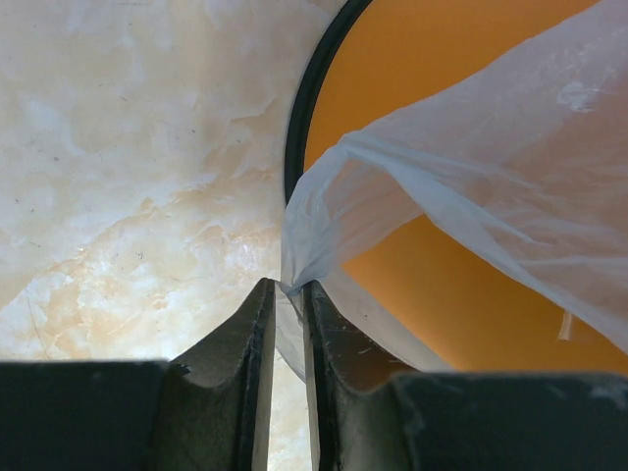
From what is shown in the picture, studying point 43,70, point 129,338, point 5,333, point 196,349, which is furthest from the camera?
point 129,338

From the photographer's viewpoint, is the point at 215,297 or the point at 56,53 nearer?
the point at 56,53

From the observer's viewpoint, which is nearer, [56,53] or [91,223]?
[56,53]

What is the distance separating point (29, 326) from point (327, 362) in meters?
0.166

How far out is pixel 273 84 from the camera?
0.210 metres

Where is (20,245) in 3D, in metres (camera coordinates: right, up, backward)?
(-0.125, -0.004, -0.172)

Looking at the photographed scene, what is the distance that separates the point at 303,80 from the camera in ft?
0.713

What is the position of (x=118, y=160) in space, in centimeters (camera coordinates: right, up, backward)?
(-8.7, 3.3, -18.2)

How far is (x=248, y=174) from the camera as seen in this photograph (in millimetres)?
217

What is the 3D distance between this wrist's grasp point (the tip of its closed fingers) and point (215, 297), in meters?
0.094

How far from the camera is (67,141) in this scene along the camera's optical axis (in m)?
0.170

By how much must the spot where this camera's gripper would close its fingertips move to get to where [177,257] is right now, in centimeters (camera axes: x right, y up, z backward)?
(-6.0, 0.8, -6.2)

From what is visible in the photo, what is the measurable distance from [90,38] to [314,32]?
0.343 ft

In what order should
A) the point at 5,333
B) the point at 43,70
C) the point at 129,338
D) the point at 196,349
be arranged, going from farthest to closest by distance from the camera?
the point at 129,338 > the point at 5,333 > the point at 43,70 > the point at 196,349

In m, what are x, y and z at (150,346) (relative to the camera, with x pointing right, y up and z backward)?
(-0.087, -0.059, -0.219)

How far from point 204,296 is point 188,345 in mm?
30

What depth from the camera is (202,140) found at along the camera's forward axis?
200 millimetres

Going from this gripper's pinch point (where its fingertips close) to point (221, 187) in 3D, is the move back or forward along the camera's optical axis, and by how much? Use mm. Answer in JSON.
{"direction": "forward", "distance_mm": 63}

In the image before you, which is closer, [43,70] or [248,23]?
[43,70]

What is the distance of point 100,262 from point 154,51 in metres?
0.098

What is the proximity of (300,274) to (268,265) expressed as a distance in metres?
0.094

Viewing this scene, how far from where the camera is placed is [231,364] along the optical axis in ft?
0.259

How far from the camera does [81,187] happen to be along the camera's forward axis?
0.583ft

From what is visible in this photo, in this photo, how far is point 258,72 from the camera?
204mm

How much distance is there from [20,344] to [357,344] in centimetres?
17.2

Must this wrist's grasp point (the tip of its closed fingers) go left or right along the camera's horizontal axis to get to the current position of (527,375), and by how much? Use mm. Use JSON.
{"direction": "right", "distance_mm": 26}

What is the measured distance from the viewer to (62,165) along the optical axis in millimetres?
171
